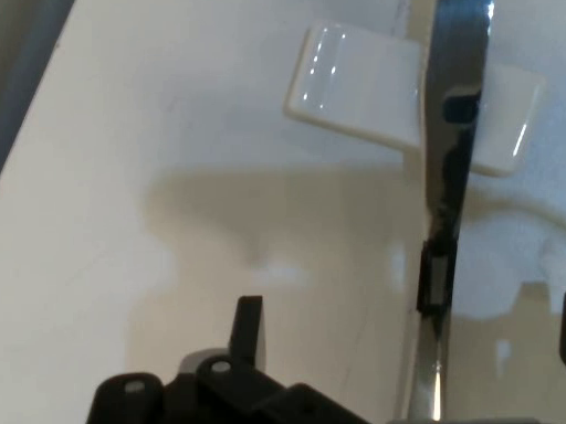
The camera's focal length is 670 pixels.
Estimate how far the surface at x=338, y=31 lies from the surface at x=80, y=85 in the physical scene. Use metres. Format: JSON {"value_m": 0.099}
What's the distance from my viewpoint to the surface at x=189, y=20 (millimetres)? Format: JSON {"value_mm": 236}
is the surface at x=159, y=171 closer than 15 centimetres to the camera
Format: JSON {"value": false}
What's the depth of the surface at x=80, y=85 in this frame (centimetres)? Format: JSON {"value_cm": 24.6}
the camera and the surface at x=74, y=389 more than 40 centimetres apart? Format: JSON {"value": false}
